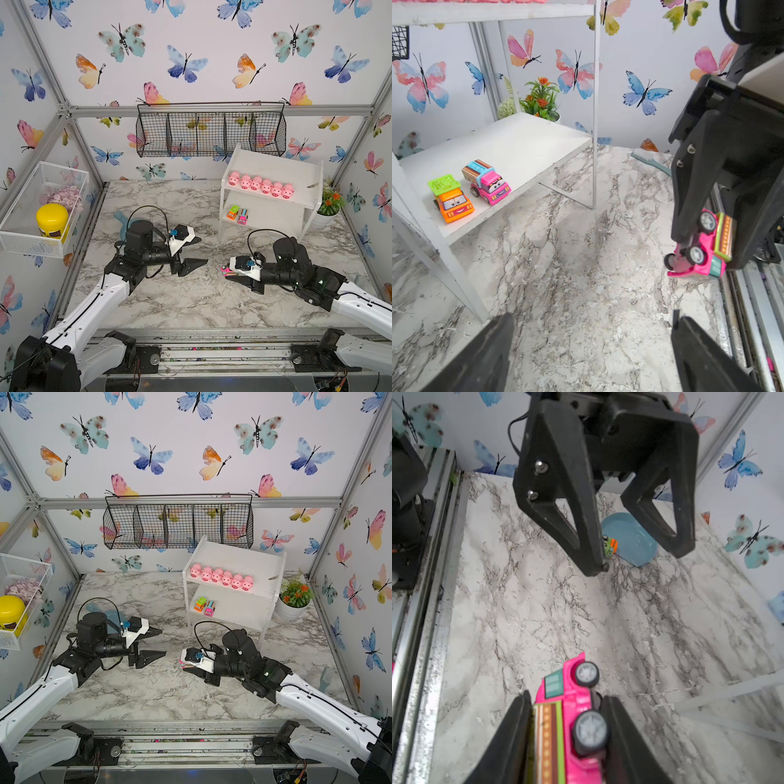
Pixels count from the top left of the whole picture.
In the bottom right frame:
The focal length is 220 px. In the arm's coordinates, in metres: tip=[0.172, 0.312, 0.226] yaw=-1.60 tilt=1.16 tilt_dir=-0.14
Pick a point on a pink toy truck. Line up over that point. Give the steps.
Pink toy truck: pixel (569, 718)
Spot straight below the gripper: (562, 711)
Offset right in the picture ≈ -0.001 m
Offset up in the picture ≈ -0.005 m
Picture right, in the arm's axes = (cos(yaw), sin(yaw)) = (cos(-1.60), sin(-1.60)) = (-0.029, -1.000)
Picture up, in the arm's axes = (-sin(yaw), cos(yaw)) = (1.000, -0.029)
Move = offset right * picture right + offset up * picture up = -0.001 * (-0.029, -1.000) + (-0.005) * (1.000, -0.029) = (-0.005, 0.001) m
Goal = tip + move = (0.172, 0.312) + (-0.005, 0.001) = (0.167, 0.313) m
Length of the move = sqrt((-0.005)^2 + 0.001^2) = 0.005 m
Already lined up (within 0.02 m)? 0.005 < 0.02, so yes
